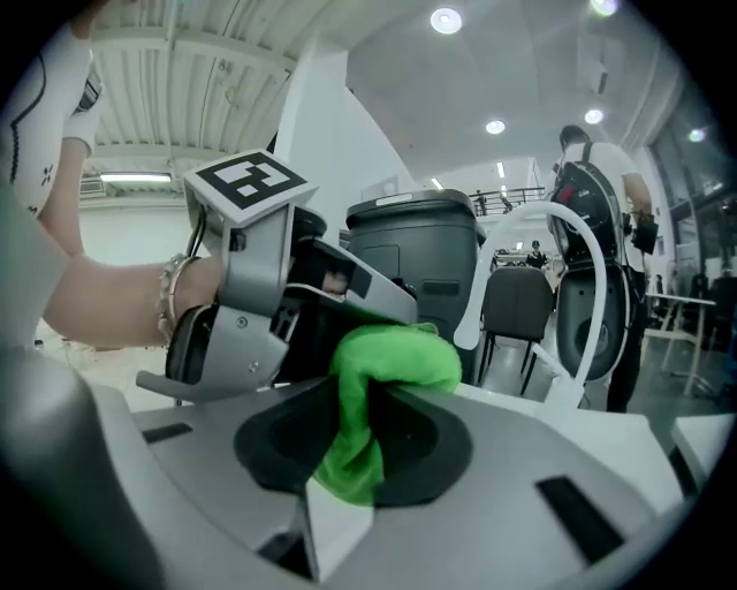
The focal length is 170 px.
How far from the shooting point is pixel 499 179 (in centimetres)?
372.5

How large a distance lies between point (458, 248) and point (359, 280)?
53.5cm

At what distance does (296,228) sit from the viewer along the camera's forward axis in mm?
110

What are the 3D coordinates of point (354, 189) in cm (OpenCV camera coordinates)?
(-7.2, -123.2, 188.2)

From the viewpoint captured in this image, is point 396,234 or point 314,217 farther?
point 396,234

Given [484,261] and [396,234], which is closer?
[484,261]

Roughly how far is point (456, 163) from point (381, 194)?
437.7 centimetres

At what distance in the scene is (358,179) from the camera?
191.3cm

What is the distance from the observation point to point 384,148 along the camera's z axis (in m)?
2.25

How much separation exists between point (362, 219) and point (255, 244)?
64.4cm

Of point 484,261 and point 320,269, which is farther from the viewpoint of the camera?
point 484,261

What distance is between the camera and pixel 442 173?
4.61 m

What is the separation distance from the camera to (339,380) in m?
0.08

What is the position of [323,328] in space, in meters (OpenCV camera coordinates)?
(-0.031, 0.029, 0.140)

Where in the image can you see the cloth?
(389, 367)

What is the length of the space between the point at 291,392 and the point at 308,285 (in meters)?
0.07

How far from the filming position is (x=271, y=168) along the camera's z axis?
10.7cm

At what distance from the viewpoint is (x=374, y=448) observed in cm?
7.7
